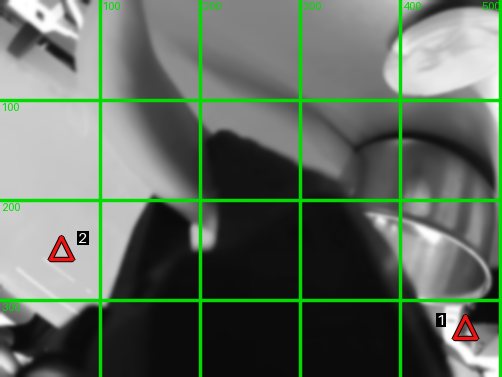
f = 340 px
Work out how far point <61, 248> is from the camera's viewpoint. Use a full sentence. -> The distance between the camera and point <61, 248> comes out to 44.4 cm.
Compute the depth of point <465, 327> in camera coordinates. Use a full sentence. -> Seen from the camera, point <465, 327> lies at a depth of 37.6 cm.
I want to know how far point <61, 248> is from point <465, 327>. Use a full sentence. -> The real-world distance between point <61, 248> and point <465, 327> is approximately 62.5 cm.
